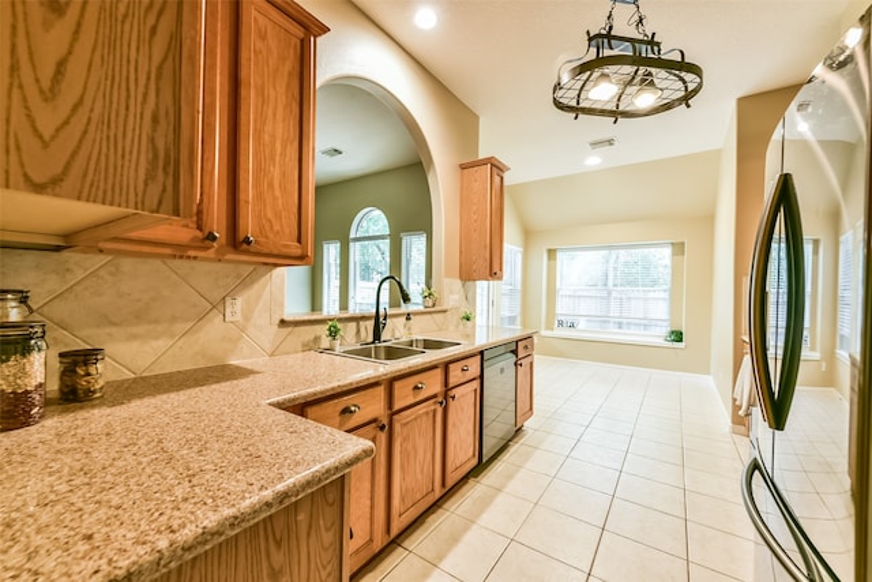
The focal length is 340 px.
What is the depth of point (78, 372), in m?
1.039
